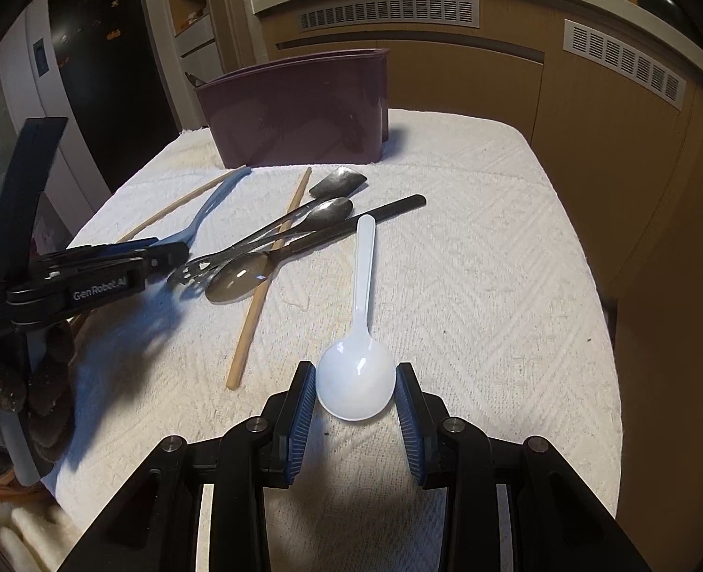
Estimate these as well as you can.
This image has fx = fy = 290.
Would pixel [358, 97] be more than 90 mm from the camera in this shot? Reply YES or NO.
YES.

is pixel [156, 185] behind pixel [277, 405] depth-wise
Reply YES or NO.
YES.

Say how far pixel [350, 118] is from pixel [277, 405]. Answer in millimetres. No need to be exact.
Around 224 mm.

What is the distance between the camera and pixel [515, 108], in millimetres? No need to be exact.
Around 493 mm.

I need to know: is pixel [350, 118] nearer the camera than pixel [146, 418] is? Reply YES or NO.
NO.

How far is pixel [297, 76] from me, looking through this camera, in millimetres? No need to be exact.
Around 190 mm.

